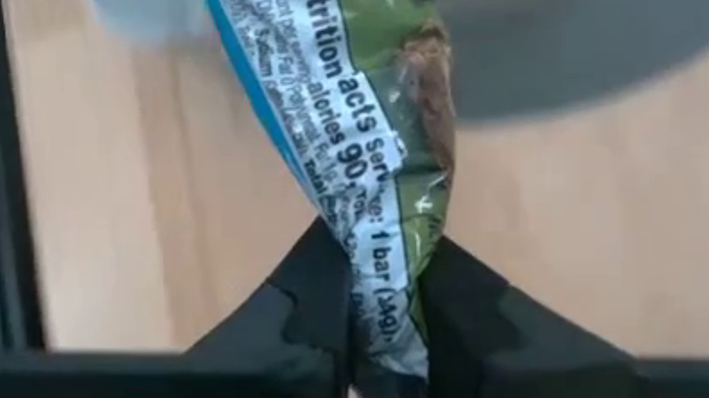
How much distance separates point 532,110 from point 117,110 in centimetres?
20.1

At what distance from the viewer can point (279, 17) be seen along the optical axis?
0.08 metres

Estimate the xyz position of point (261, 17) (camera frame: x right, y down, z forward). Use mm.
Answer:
(-13, -25, 76)

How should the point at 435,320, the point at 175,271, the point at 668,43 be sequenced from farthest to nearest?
the point at 175,271, the point at 668,43, the point at 435,320

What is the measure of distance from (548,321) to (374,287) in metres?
0.02

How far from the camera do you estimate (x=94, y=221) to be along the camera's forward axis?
0.932 ft

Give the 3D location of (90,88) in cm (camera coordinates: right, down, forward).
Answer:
(-13.8, -5.8, 28.7)

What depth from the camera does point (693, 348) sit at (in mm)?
248

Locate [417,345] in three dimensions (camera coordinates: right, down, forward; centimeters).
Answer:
(0.8, 2.0, 8.1)

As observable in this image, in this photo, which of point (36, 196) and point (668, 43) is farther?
point (36, 196)

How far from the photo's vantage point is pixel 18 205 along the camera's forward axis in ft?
0.96

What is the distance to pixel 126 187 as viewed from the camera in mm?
282

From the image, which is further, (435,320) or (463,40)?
(463,40)

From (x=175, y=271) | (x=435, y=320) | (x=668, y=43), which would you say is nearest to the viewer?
(x=435, y=320)

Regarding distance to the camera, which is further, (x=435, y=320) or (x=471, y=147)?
(x=471, y=147)

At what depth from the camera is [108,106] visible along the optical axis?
28.5 cm

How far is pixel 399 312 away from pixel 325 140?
0.03 m

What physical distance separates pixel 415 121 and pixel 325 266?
2.4 cm

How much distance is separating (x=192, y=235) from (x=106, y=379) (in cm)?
25.1

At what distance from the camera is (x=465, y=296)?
0.245 ft

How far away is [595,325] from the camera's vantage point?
252 mm

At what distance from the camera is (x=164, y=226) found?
27.8cm

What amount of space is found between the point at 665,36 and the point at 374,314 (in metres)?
0.23
